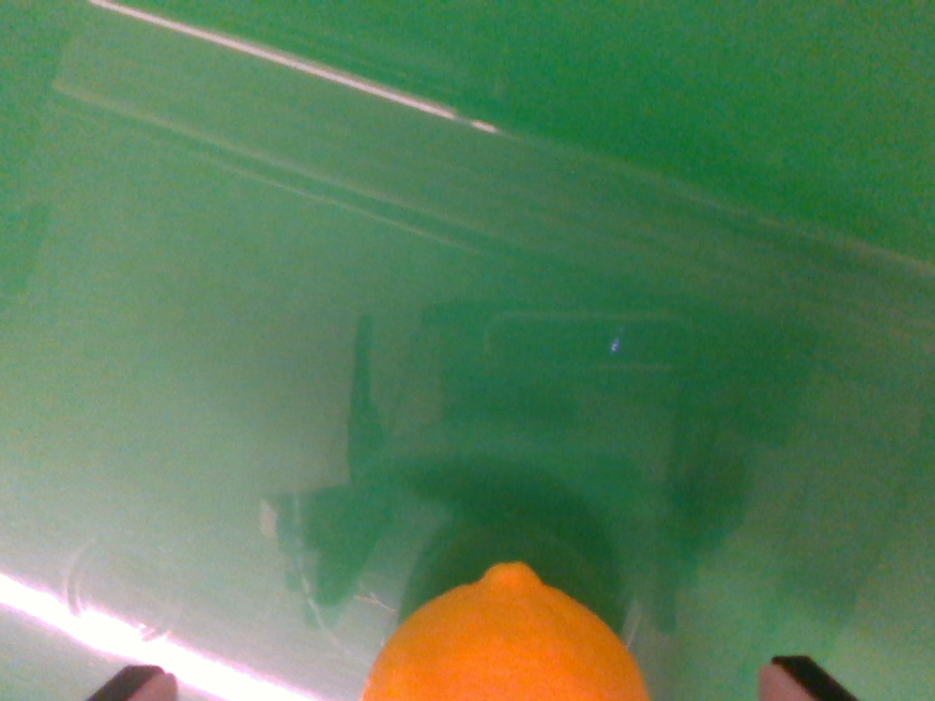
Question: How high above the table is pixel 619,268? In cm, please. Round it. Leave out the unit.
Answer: 0

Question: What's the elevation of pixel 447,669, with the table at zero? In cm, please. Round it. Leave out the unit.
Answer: 4

